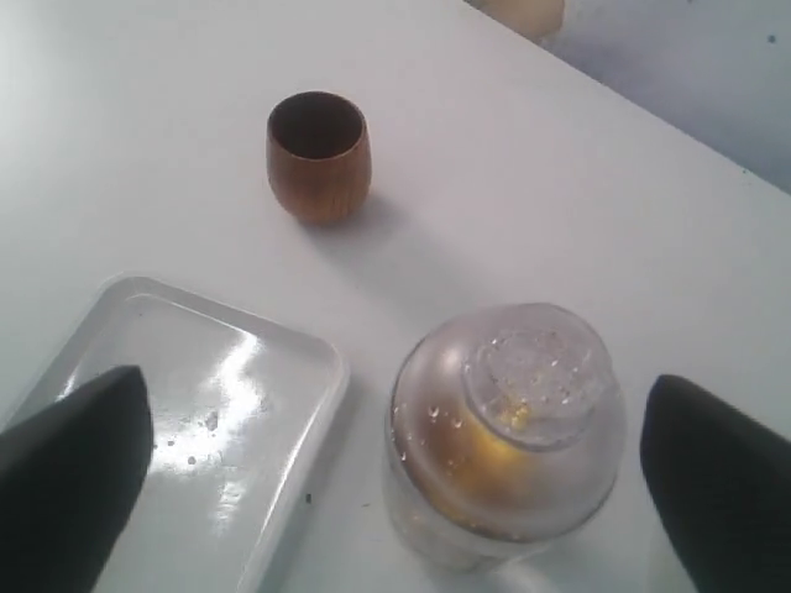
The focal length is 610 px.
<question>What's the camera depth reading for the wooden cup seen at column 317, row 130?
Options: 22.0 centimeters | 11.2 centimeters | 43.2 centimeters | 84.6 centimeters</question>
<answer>43.2 centimeters</answer>
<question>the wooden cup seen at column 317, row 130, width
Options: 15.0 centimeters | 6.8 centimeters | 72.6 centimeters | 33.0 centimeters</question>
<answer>6.8 centimeters</answer>
